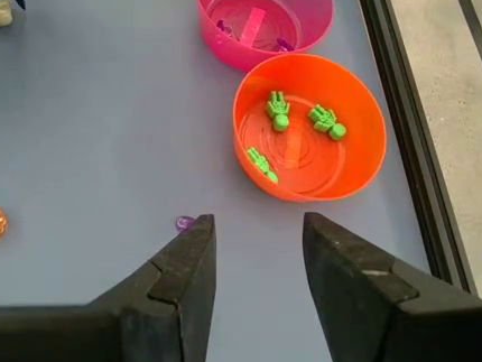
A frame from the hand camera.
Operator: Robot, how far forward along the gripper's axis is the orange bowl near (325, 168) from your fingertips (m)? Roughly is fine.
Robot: 0.19 metres
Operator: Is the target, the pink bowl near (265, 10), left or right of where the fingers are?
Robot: right
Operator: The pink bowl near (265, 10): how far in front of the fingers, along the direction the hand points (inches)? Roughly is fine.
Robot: 11 inches
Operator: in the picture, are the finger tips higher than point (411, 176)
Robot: no
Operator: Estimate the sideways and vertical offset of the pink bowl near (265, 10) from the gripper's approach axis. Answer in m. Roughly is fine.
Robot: right 0.03 metres, up 0.08 metres
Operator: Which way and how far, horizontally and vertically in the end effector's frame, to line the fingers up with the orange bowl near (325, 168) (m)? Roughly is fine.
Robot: right 0.07 metres, down 0.05 metres
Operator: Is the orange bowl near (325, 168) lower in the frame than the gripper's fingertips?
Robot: no
